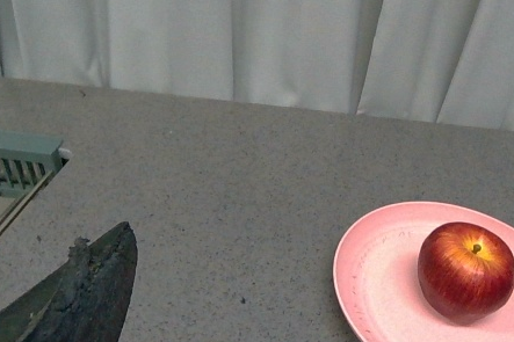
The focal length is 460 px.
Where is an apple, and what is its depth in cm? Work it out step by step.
Location: (464, 263)
Edge pixels: (466, 223), (466, 324)
Span in the image = 324 − 223 = 101 px
Actual span ≈ 8.6 cm
Depth = focal length × actual span ÷ span in the image = 460 × 8.6 ÷ 101 = 39.2 cm
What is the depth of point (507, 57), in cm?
65.2
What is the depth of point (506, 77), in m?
0.67
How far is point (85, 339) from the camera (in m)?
0.08
